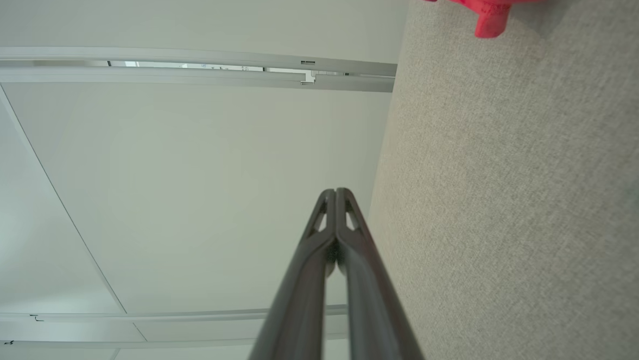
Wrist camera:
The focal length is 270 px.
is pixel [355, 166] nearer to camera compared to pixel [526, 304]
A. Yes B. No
B. No

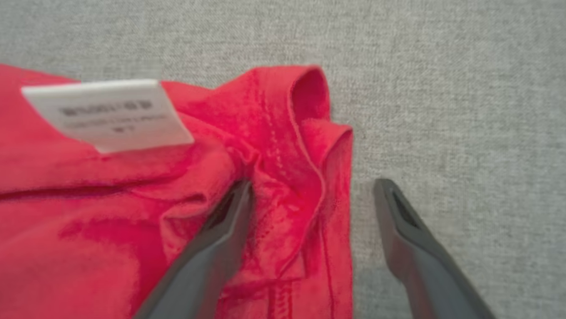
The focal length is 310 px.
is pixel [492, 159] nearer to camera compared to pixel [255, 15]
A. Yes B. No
A. Yes

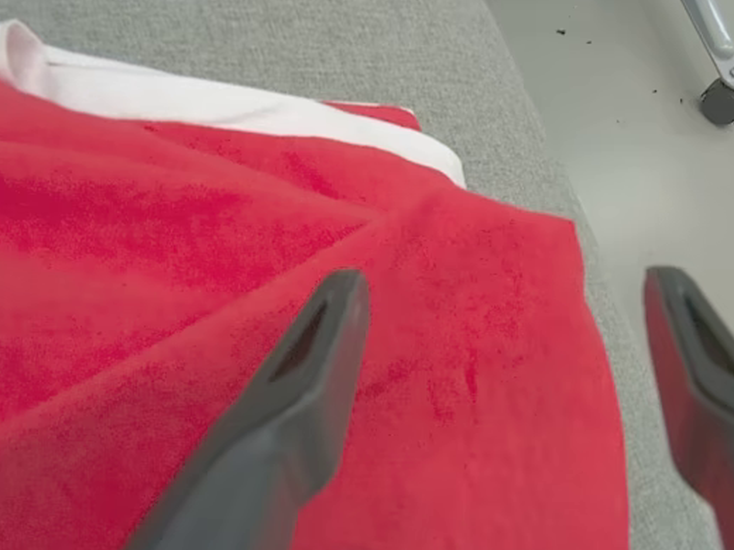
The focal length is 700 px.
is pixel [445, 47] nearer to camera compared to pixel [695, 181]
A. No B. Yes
B. Yes

